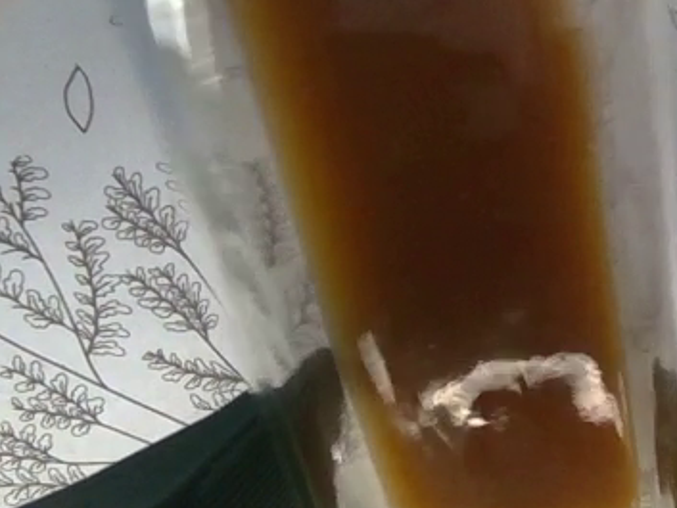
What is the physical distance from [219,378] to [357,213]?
0.05 metres

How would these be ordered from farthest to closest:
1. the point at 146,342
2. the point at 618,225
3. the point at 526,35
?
the point at 146,342 > the point at 618,225 > the point at 526,35

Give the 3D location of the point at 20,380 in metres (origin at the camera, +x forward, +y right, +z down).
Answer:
(0.163, -0.056, 0.023)

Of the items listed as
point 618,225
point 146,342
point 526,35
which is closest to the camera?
point 526,35

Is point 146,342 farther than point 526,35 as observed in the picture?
Yes

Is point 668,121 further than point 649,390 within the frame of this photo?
No

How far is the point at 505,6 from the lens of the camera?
0.377ft

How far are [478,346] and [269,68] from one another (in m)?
0.05

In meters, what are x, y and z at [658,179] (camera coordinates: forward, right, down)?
(0.134, 0.054, -0.013)

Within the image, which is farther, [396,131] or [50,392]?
[50,392]

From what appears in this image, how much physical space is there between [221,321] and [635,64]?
3.32 inches

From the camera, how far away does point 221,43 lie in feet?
0.43

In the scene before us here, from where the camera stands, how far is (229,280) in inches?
5.92

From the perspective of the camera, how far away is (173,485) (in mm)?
91

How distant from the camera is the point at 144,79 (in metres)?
0.14

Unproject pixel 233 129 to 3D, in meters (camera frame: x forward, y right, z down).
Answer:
(0.138, -0.016, -0.020)

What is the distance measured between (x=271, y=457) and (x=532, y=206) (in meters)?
0.05

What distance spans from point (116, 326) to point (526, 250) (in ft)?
0.25

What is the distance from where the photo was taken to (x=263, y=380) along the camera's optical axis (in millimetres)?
159

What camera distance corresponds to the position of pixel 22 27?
0.13m

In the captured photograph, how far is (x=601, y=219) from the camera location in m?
0.13

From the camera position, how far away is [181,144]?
140 mm
